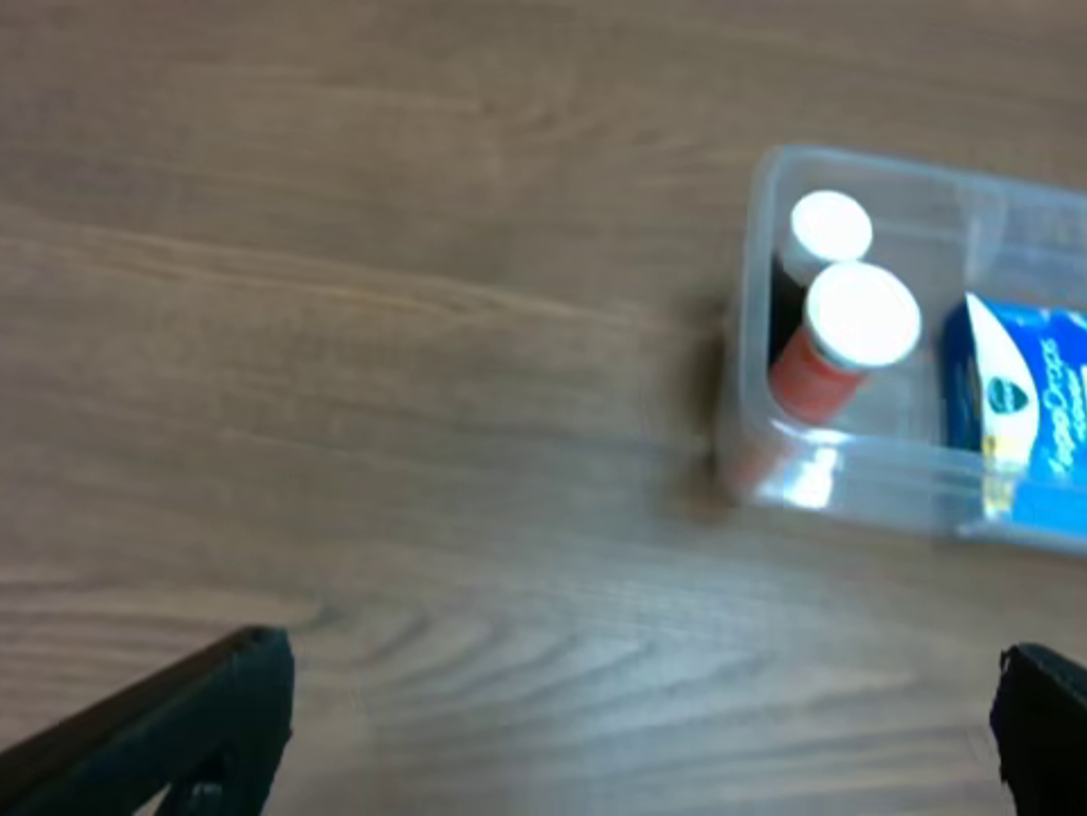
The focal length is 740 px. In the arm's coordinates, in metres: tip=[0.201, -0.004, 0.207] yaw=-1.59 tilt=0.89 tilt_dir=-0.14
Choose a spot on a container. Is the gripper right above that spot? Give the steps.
Container: pixel (1017, 241)
Where the gripper would land: (558, 718)
Error right in the image ≈ 0.189 m
Error up in the image ≈ 0.195 m
Image right, in the arm's axes = (cos(yaw), sin(yaw)) = (cos(-1.59), sin(-1.59)) = (-0.019, -1.000)
Image up, in the arm's axes = (-sin(yaw), cos(yaw)) = (1.000, -0.019)
Move = error right * image right + error up * image up = 0.189 * (-0.019, -1.000) + 0.195 * (1.000, -0.019) = (0.191, -0.193) m
Goal = tip + move = (0.201, -0.004) + (0.191, -0.193) = (0.392, -0.197) m
Distance to move = sqrt(0.191^2 + (-0.193)^2) = 0.272 m
Lined up (within 0.02 m)? 0.272 >= 0.02, so no
